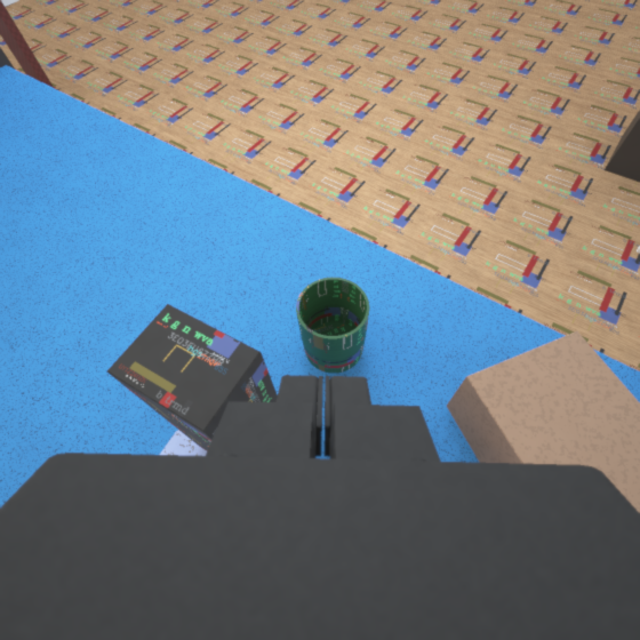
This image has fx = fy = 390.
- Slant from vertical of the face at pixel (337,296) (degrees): 1
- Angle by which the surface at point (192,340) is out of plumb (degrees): 90
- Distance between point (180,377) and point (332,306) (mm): 235
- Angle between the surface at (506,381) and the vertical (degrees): 90
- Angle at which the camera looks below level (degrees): 59
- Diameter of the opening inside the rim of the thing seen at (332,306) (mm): 66
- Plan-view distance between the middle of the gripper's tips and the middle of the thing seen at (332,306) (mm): 163
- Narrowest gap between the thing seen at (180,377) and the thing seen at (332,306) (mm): 74
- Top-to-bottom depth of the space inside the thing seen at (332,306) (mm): 81
